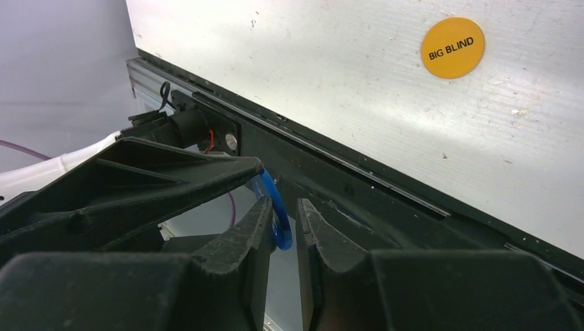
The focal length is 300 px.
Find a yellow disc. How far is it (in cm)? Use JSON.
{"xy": [453, 44], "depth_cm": 24.3}
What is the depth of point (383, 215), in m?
0.36
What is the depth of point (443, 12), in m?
0.24
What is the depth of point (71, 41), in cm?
58.6
